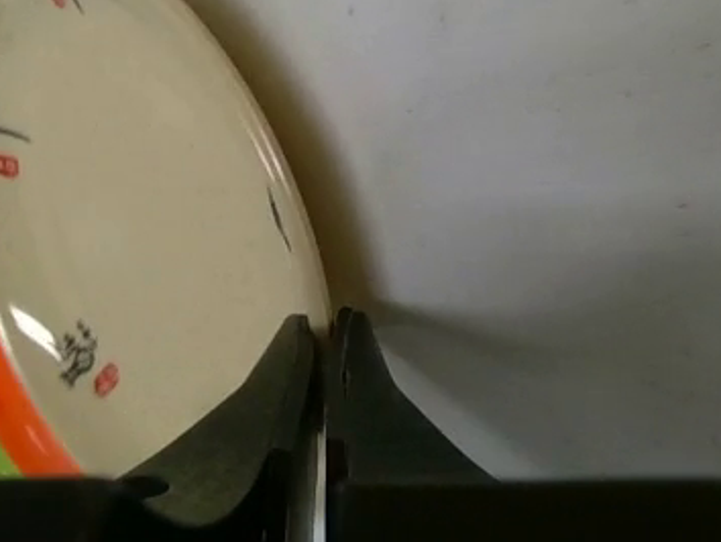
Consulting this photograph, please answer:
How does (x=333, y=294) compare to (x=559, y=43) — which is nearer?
(x=559, y=43)

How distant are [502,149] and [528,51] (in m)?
0.015

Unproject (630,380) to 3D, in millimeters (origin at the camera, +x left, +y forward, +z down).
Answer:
(-37, 113, 15)

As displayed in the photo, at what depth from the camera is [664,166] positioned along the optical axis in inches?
3.74

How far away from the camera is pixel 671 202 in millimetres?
96

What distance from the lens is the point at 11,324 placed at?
246 millimetres

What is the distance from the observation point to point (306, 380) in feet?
0.364

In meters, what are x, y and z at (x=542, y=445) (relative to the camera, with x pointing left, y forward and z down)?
(-0.029, 0.131, 0.028)

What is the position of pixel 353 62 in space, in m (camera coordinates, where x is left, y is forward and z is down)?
(0.001, 0.126, -0.033)

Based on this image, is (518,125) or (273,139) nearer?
(518,125)

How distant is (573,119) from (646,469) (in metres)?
0.052

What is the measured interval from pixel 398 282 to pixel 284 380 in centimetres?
3.9

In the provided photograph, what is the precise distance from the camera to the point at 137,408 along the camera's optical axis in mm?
223

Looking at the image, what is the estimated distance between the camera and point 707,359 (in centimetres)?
10.2

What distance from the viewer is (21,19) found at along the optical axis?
0.189 m

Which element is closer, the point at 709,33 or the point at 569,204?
the point at 709,33

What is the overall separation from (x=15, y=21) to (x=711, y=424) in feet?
0.572

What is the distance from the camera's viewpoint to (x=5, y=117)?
0.215 metres

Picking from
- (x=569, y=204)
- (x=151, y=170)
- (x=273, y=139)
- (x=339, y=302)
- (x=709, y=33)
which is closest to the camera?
(x=709, y=33)

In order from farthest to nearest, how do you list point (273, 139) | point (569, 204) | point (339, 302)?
point (339, 302), point (273, 139), point (569, 204)

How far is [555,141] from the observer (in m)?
0.105

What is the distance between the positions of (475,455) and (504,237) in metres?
0.047
